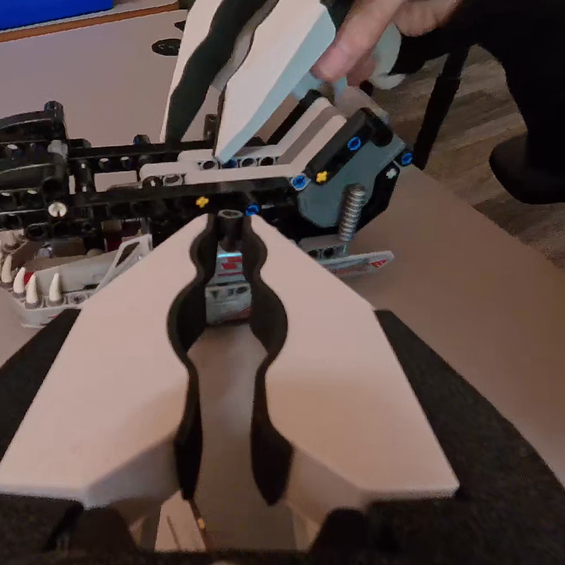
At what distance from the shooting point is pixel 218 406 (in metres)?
0.192

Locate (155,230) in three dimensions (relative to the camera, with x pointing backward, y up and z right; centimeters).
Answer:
(-16.1, 1.8, -4.6)

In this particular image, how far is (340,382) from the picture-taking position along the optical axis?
8.3 centimetres

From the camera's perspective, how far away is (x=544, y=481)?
0.233 ft

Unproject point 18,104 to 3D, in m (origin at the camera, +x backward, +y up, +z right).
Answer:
(-0.319, 0.131, -0.196)

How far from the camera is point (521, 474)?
2.83 inches

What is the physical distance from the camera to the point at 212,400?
7.61 inches

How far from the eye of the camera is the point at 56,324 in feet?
0.289

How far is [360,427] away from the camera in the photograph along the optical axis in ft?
0.247

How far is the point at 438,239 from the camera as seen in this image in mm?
275

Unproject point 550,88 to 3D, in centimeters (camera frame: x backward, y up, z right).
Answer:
(-29.6, 11.5, 15.4)

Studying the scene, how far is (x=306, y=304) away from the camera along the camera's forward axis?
100mm
